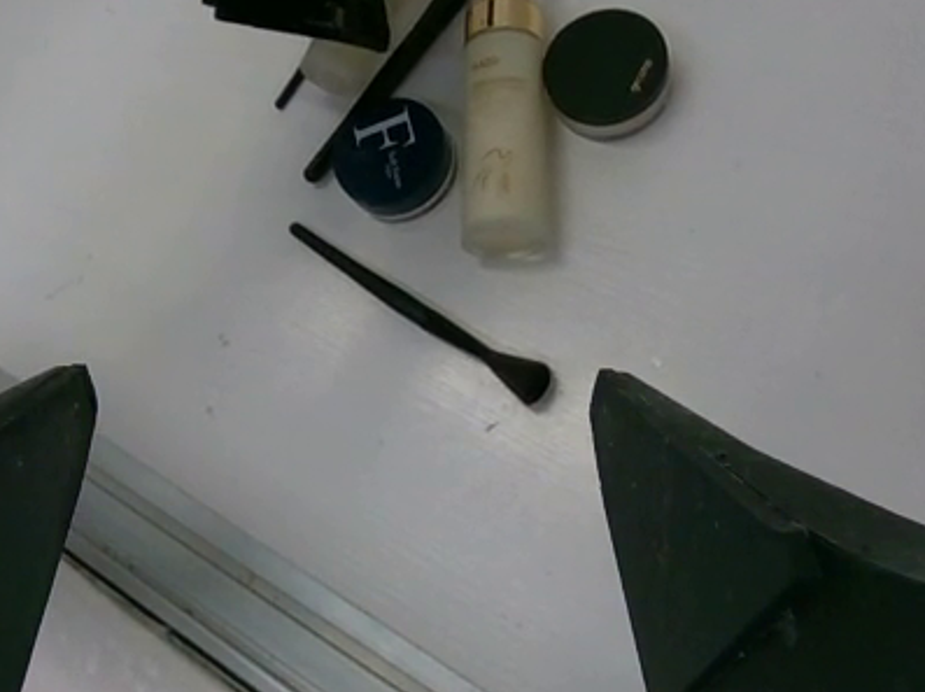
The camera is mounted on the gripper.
1. Are the gripper fingertips closer than 800 millimeters to the beige bottle near (504, 182)? (Y/N)
Y
